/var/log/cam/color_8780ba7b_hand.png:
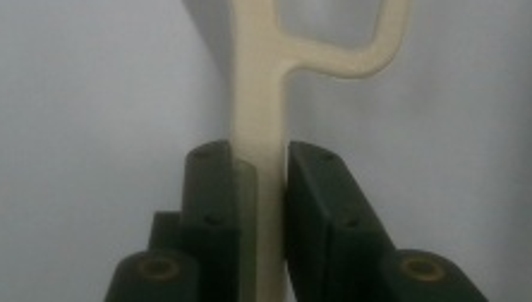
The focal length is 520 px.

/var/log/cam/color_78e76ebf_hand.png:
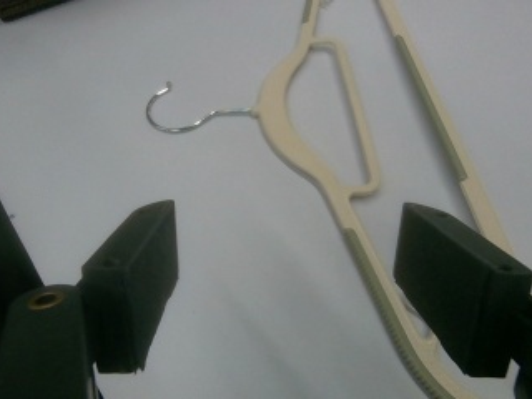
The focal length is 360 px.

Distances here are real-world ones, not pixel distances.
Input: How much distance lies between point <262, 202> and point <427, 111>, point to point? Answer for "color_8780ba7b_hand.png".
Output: approximately 6.3 cm
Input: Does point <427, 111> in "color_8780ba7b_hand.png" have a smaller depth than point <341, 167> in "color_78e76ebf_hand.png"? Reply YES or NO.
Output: YES
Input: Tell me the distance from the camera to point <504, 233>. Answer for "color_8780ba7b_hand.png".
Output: approximately 13.4 cm
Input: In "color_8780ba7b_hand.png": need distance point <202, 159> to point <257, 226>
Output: approximately 1.5 cm
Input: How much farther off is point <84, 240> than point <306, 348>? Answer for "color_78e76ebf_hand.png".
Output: approximately 2.8 cm
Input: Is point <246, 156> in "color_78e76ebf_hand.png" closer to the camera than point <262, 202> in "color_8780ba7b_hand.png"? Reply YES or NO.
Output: NO
